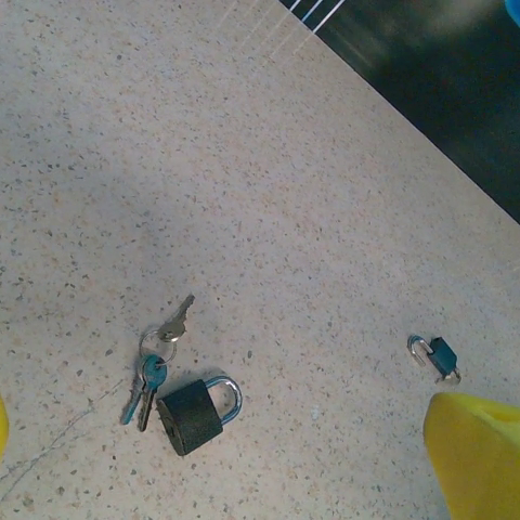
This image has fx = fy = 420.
In a left-right flipped copy of this picture, which side would the black padlock @ (192, 415) be on relative to the small teal padlock @ (436, 355), left or right? right
Does the left half of the photo contain less or more of the small teal padlock @ (436, 355) than the right half? less
